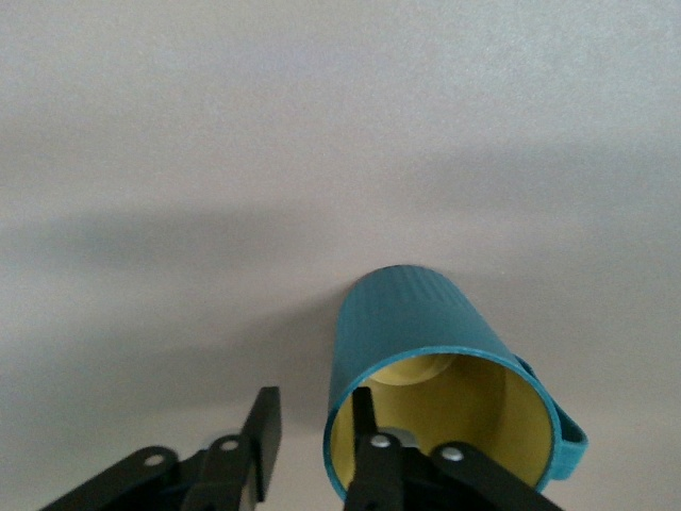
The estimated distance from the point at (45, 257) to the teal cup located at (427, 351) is 20.4 centimetres.
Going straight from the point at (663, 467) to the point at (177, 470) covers 29.5 centimetres.
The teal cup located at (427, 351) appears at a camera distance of 13.5 centimetres.
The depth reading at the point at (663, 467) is 25.6 centimetres.
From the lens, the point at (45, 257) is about 21.5 centimetres away.
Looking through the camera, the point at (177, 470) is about 11.0 centimetres away.
